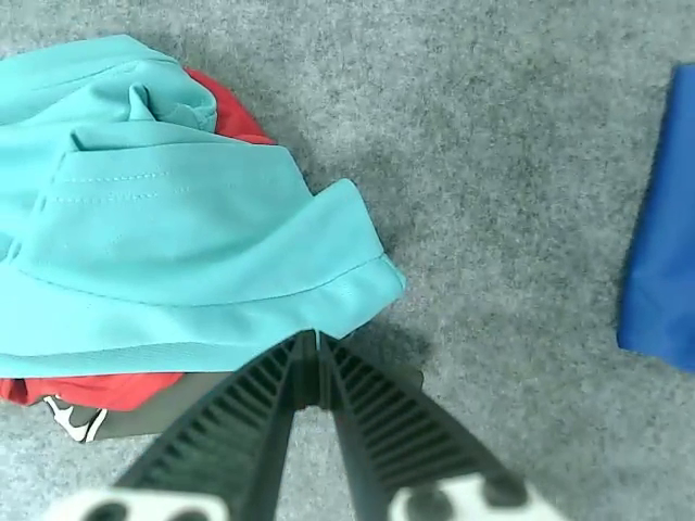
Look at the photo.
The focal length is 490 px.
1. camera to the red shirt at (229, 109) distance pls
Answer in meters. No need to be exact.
0.23
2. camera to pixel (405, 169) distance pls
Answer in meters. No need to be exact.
0.26
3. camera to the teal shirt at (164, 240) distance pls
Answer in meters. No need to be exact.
0.17
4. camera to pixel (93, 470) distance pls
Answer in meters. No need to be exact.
0.27
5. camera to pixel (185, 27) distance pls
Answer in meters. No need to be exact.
0.25
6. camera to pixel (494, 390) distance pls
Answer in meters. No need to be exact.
0.26
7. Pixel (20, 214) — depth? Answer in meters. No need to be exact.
0.17
